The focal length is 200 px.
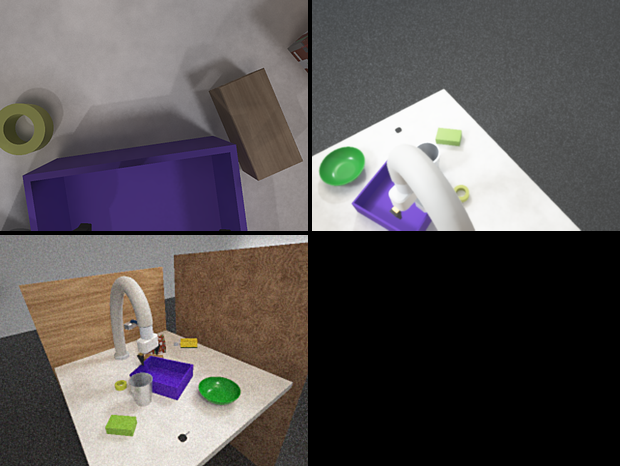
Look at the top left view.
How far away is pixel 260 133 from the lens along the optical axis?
0.20 metres

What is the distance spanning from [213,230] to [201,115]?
0.435 feet

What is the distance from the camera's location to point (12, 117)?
0.716 ft

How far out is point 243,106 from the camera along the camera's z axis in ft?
0.65

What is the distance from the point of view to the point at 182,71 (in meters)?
0.23

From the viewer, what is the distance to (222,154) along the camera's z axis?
0.19 m

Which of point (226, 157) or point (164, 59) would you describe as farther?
point (164, 59)

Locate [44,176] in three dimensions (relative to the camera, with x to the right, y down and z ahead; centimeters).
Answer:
(-9.1, 5.1, 17.0)

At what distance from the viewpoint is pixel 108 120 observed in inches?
9.19

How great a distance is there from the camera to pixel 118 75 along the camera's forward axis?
23.3cm

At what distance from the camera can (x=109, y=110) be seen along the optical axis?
0.23 m

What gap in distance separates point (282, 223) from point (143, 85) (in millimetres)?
228

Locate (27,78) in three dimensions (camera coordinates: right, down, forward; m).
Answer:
(-0.143, -0.042, 0.231)

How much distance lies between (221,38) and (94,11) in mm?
147

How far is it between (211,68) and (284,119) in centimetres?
9.2

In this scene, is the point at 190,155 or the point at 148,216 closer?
the point at 190,155

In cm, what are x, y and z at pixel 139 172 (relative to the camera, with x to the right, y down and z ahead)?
(-1.6, 6.5, 23.2)

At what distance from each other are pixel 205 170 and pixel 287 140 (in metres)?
0.09

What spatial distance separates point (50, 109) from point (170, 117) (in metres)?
0.14

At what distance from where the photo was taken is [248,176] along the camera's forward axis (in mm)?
238
